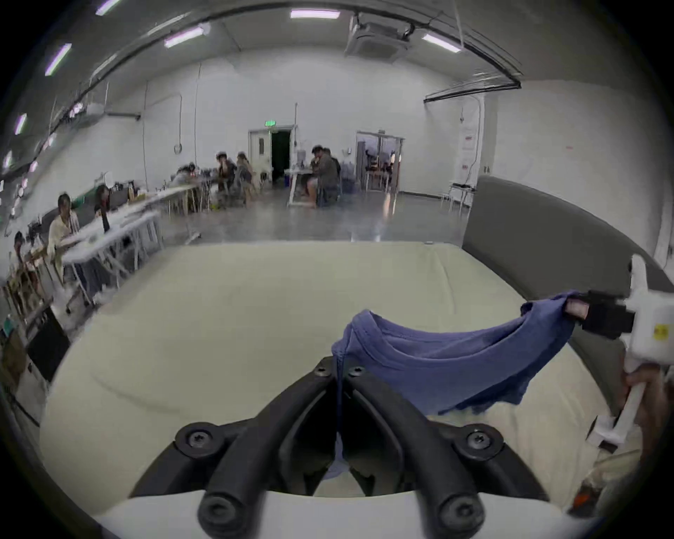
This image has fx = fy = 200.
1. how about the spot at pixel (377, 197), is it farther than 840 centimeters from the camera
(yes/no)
no
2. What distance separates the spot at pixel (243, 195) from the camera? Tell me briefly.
Roughly 402 centimeters.
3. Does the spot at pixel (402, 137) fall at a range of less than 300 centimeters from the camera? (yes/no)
no
